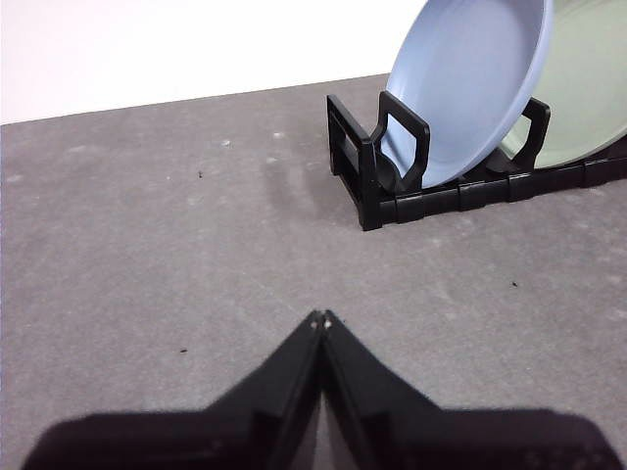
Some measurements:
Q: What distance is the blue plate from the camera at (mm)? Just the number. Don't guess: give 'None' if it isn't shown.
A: 372
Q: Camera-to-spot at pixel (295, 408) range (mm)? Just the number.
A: 85
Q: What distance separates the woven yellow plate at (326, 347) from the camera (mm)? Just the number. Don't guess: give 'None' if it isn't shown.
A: None
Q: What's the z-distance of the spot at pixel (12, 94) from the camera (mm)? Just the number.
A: 651
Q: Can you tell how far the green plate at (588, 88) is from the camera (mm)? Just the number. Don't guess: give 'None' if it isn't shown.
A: 381
